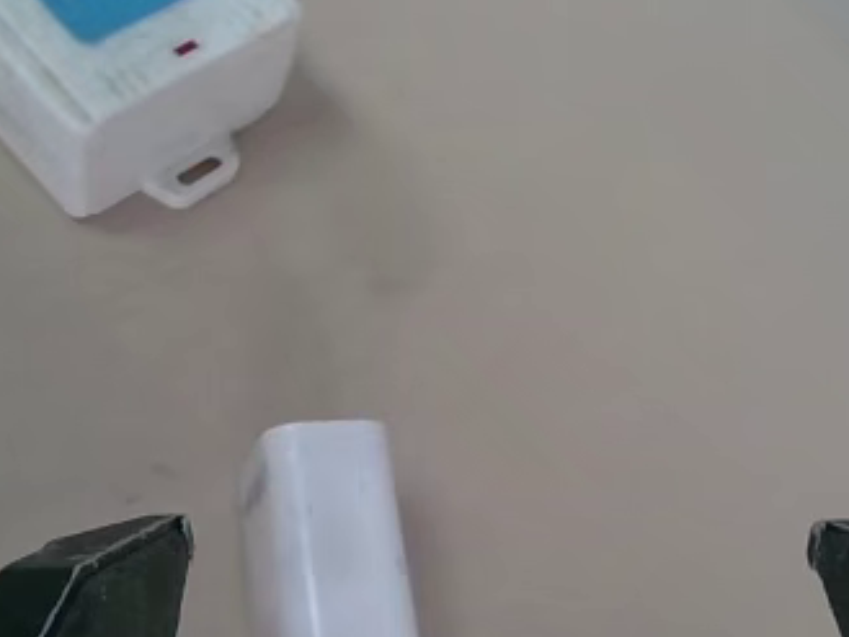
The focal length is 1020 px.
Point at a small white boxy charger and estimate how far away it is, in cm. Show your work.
Location: (329, 594)
Edge pixels: (250, 617), (408, 591)
Size in pixels = sqrt((408 - 250)^2 + (617 - 591)^2) = 160 px
Physical size ≈ 2.8 cm
Distance = focal length * physical size / size in pixels = 1020 * 2.8 / 160 = 17.9 cm
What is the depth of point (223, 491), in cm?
19.5
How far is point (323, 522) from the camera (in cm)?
17.6
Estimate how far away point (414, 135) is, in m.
0.237
